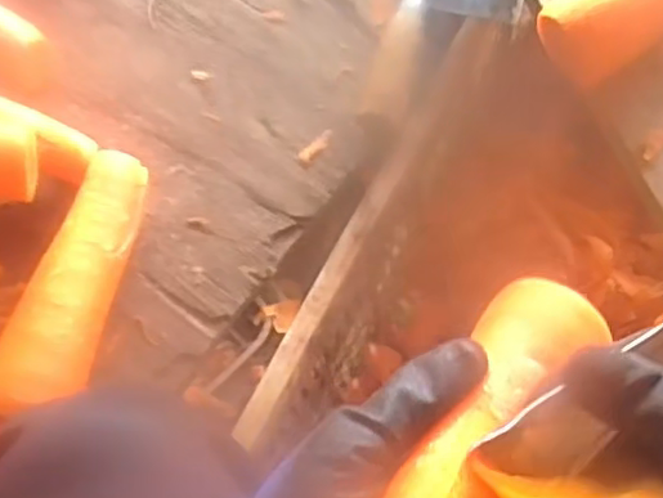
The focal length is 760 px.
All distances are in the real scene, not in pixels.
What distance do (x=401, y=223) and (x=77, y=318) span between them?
0.823ft

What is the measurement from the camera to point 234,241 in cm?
53.4

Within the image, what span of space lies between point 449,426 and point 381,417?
27 mm

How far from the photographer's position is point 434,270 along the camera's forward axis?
2.114 feet

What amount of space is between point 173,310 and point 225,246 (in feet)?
0.183

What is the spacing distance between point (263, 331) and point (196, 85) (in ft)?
0.606

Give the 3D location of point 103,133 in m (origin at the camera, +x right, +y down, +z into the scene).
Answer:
(-0.153, -0.074, 0.567)

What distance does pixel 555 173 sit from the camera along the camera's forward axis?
68.9 cm

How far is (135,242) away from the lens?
535 mm

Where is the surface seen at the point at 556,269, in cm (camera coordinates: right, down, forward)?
(19.0, 1.9, 62.9)

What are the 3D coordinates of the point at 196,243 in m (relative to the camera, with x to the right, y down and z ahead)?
(-0.088, 0.001, 0.537)

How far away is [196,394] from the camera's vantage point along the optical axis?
1.630ft

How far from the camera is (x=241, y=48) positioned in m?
0.588

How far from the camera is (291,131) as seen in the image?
1.836 feet

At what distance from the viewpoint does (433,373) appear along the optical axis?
0.293m

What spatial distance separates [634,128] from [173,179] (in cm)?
31.4

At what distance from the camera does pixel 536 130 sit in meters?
0.703
